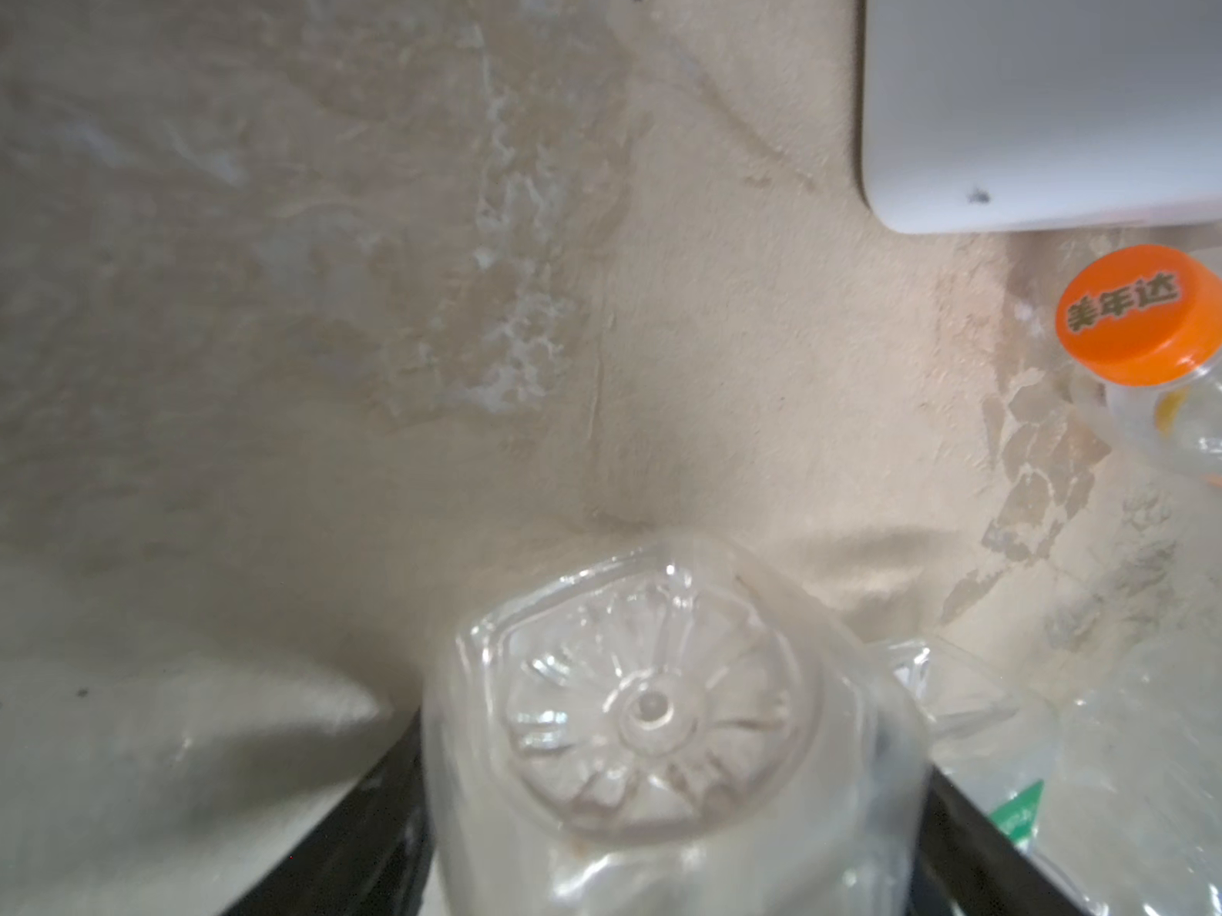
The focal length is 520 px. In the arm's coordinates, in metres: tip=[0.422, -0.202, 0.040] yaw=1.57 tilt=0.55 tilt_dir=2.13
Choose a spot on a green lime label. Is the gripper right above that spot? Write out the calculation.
Green lime label: pixel (1012, 816)
Where the gripper would land: (599, 672)
Gap right in the picture ≈ 0.092 m
Gap up in the picture ≈ -0.041 m
Picture right, in the arm's axes = (cos(yaw), sin(yaw)) = (cos(1.57), sin(1.57)) = (0.001, 1.000)
Picture up, in the arm's axes = (-sin(yaw), cos(yaw)) = (-1.000, 0.001)
Move = gap right · picture right + gap up · picture up = 0.092 · (0.001, 1.000) + (-0.041) · (-1.000, 0.001) = (0.041, 0.092) m
New position = tip + move = (0.422, -0.202) + (0.041, 0.092) = (0.463, -0.110) m
Distance to move = √(0.041² + 0.092²) = 0.101 m
Lined up (within 0.02 m)? 0.101 ≥ 0.02, so no
